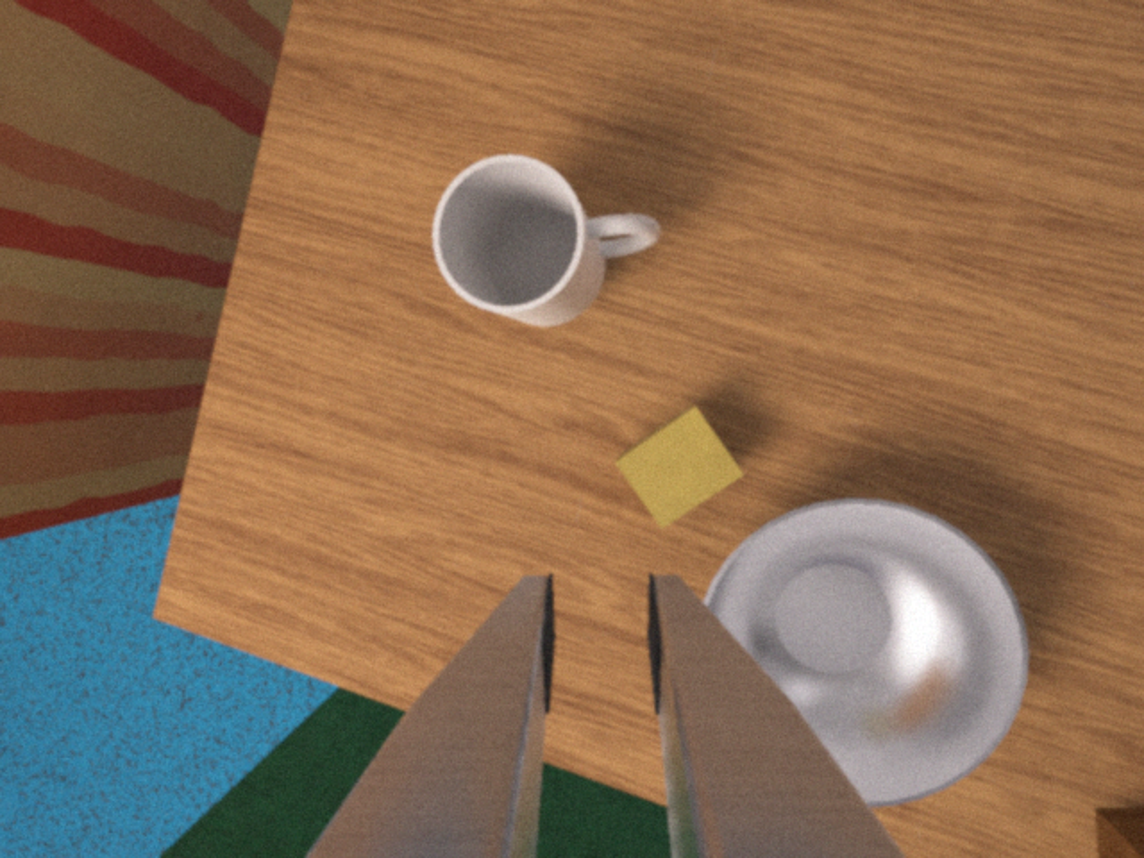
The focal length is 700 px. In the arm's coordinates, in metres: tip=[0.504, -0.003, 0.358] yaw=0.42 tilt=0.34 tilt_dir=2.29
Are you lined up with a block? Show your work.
Block: at (678, 465)
Going straight down, the gripper lands at: (648, 453)
Gap right in the picture ≈ 0.018 m
Gap up in the picture ≈ -0.007 m
Picture right, in the arm's axes = (cos(yaw), sin(yaw)) = (cos(0.42), sin(0.42)) = (0.913, 0.408)
Picture up, in the arm's axes = (-sin(yaw), cos(yaw)) = (-0.408, 0.913)
Move = gap right × picture right + gap up × picture up = 0.018 × (0.913, 0.408) + (-0.007) × (-0.408, 0.913) = (0.019, 0.001) m
Goal = tip + move = (0.504, -0.003) + (0.019, 0.001) = (0.523, -0.002) m
Distance to move = √(0.019² + 0.001²) = 0.019 m
Lined up (within 0.02 m)? 0.019 < 0.02, so yes
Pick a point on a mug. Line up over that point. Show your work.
Mug: at (528, 242)
Going straight down, the gripper lands at: (648, 453)
Gap right in the picture ≈ -0.077 m
Gap up in the picture ≈ 0.132 m
Picture right, in the arm's axes = (cos(yaw), sin(yaw)) = (cos(0.42), sin(0.42)) = (0.913, 0.408)
Picture up, in the arm's axes = (-sin(yaw), cos(yaw)) = (-0.408, 0.913)
Move = gap right × picture right + gap up × picture up = -0.077 × (0.913, 0.408) + 0.132 × (-0.408, 0.913) = (-0.124, 0.089) m
Goal = tip + move = (0.504, -0.003) + (-0.124, 0.089) = (0.380, 0.086) m
Distance to move = √((-0.124)² + 0.089²) = 0.153 m
Lined up before moving (within 0.02 m)? 0.153 ≥ 0.02, so no
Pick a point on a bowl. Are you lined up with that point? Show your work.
Bowl: at (882, 639)
Going straight down, the gripper lands at: (648, 453)
Gap right in the picture ≈ 0.143 m
Gap up in the picture ≈ -0.121 m
Picture right, in the arm's axes = (cos(yaw), sin(yaw)) = (cos(0.42), sin(0.42)) = (0.913, 0.408)
Picture up, in the arm's axes = (-sin(yaw), cos(yaw)) = (-0.408, 0.913)
Move = gap right × picture right + gap up × picture up = 0.143 × (0.913, 0.408) + (-0.121) × (-0.408, 0.913) = (0.180, -0.052) m
Goal = tip + move = (0.504, -0.003) + (0.180, -0.052) = (0.684, -0.055) m
Distance to move = √(0.180² + (-0.052)²) = 0.187 m
Lined up (within 0.02 m)? 0.187 ≥ 0.02, so no
